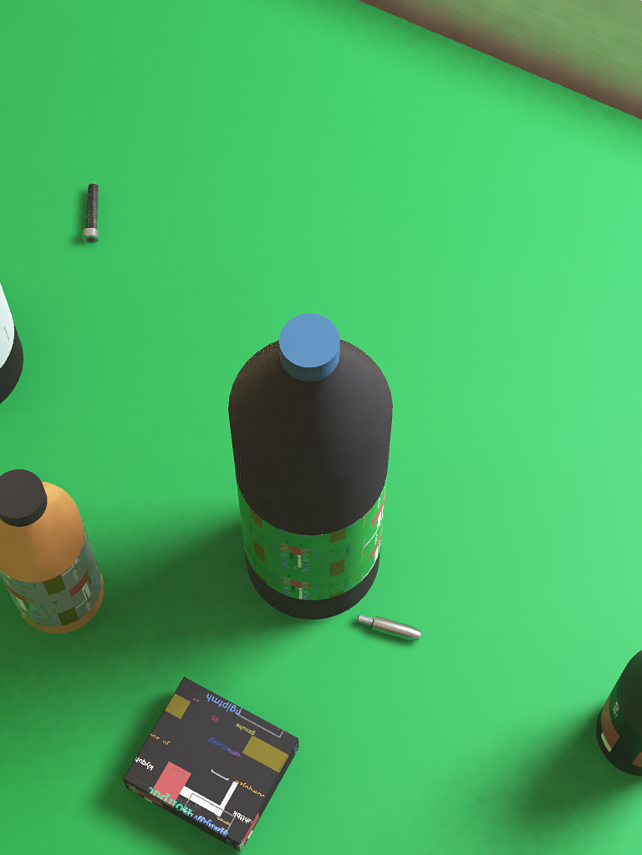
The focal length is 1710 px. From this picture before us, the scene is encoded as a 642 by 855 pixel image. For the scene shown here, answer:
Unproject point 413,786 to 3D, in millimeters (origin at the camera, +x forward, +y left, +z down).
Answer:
(1065, -57, 223)

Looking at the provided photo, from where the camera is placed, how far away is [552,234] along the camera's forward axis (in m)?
1.227

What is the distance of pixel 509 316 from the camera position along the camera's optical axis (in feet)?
3.936

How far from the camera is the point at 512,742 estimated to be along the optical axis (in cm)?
107.6

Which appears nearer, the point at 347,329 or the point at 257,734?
the point at 257,734

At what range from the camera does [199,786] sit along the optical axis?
103.8 cm

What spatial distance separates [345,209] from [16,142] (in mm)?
248

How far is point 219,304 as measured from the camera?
1.204 metres

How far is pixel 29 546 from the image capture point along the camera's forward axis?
984 mm

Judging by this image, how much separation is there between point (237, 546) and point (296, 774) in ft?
0.513

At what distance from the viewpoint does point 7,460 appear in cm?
115.5

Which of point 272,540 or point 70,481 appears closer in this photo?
point 272,540

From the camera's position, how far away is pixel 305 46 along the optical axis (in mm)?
1294

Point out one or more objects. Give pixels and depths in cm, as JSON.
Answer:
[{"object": "box", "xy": [211, 763], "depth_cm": 104.4}, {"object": "plug", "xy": [390, 627], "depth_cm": 109.7}]

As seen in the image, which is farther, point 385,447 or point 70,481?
point 70,481

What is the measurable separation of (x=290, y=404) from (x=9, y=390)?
0.362 meters

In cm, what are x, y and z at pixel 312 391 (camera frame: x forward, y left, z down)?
(86.0, 0.4, -1.8)

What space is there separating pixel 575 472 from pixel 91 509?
325mm
